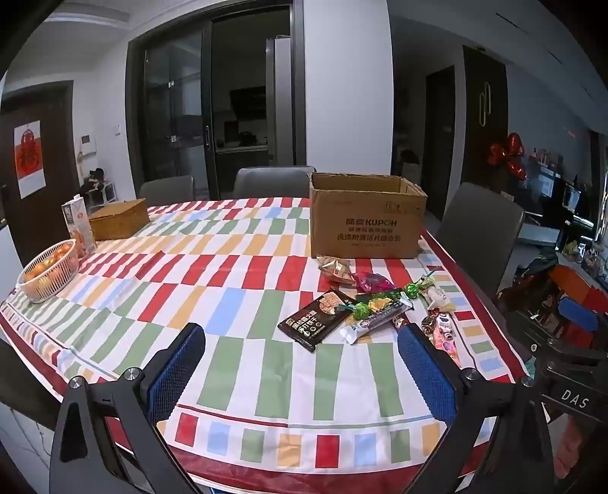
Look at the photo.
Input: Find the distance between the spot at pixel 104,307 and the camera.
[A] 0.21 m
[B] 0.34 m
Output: B
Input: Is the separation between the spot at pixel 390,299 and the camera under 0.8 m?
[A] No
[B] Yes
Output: B
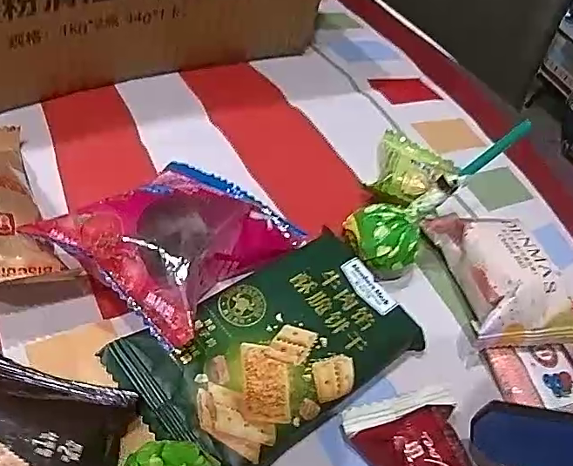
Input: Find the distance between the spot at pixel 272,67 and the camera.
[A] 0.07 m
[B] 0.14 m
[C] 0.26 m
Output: C
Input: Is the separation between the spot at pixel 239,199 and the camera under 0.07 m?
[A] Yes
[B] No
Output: B
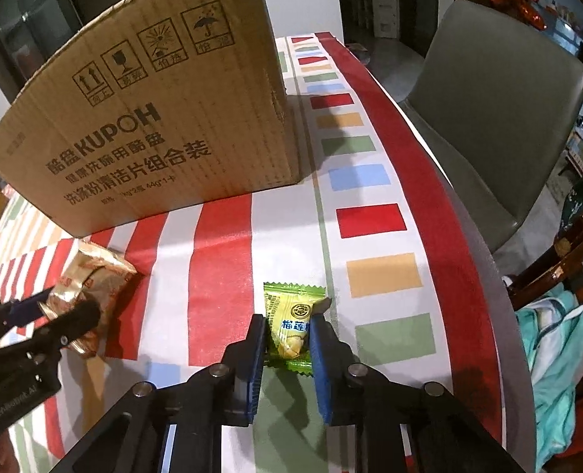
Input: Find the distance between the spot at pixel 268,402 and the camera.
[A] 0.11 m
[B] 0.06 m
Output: A
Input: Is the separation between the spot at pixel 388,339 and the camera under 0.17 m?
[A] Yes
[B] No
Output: A
